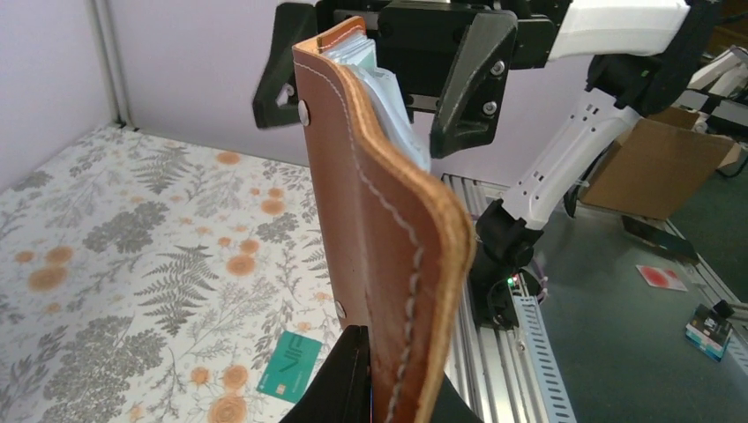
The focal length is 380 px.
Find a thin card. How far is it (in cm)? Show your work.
Position in the image: (284, 379)
Edge pixels: (278, 398), (300, 336)
Size in the image = sqrt((300 - 278)**2 + (398 - 336)**2) = 66 px
Physical size ~ 8.0 cm
Distance from the camera = focal length * physical size / size in the image = 380 * 8.0 / 66 = 46.1 cm
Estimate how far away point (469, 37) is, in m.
0.174
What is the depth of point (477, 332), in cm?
57.0
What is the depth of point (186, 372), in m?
0.438
